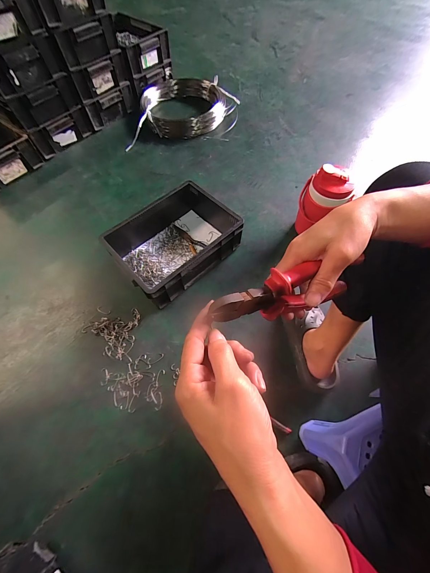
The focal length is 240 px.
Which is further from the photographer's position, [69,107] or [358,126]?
[358,126]

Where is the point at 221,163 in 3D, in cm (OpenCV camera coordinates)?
(2.7, -49.7, 97.6)

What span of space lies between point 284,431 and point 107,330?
1.629ft

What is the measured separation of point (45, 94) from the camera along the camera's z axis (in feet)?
2.905

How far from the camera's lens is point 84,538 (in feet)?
1.572

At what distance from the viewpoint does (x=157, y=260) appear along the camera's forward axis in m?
0.761

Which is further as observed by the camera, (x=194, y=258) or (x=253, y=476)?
(x=194, y=258)

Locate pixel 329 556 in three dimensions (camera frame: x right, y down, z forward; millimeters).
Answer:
(69, 163, 150)

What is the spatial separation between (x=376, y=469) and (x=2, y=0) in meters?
1.368

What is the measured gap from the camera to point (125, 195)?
0.932 meters

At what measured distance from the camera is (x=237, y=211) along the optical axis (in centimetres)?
85.9

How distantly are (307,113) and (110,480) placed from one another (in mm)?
1520

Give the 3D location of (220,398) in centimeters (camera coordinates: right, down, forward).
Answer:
(0.4, 7.5, 16.6)

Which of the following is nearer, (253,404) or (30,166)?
(253,404)

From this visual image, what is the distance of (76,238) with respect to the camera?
2.713ft

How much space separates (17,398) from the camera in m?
0.596

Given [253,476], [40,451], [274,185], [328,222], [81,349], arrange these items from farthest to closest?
1. [274,185]
2. [81,349]
3. [40,451]
4. [328,222]
5. [253,476]

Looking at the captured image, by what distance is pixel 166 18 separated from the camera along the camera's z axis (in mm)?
1741

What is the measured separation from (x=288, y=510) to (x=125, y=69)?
1460 mm

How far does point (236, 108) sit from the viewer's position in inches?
41.36

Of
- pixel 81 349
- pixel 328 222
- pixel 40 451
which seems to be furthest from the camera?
pixel 81 349

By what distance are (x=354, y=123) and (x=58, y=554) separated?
66.46 inches

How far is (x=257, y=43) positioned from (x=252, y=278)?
1.651m
